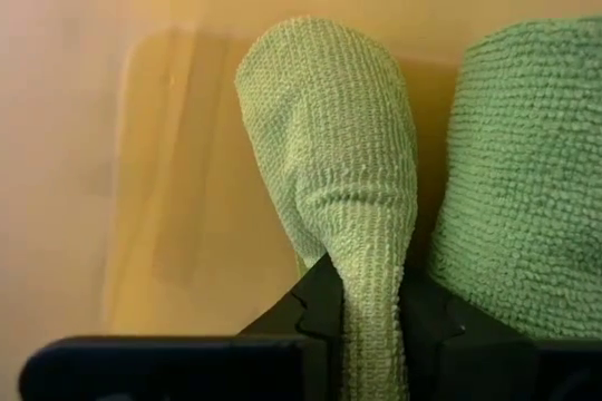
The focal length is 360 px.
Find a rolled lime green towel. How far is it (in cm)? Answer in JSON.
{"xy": [329, 133], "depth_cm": 9.0}
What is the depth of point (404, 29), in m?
0.11
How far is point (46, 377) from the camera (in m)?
0.04
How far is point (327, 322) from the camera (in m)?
0.06
